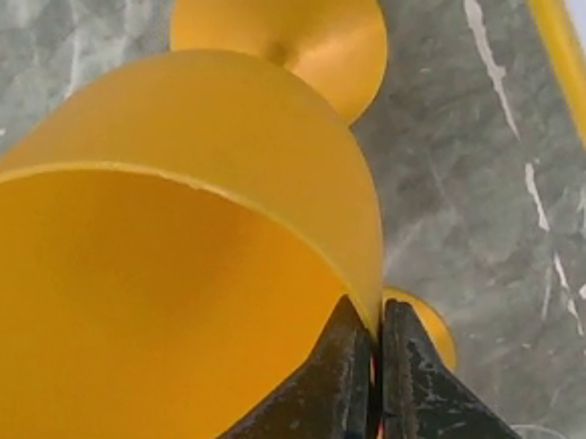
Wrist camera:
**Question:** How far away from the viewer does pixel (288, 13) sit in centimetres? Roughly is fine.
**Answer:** 27

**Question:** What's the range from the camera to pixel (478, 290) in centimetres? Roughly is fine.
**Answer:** 33

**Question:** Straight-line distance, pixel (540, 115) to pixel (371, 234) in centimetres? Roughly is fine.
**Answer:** 18

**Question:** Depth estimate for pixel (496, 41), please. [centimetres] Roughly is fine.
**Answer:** 30

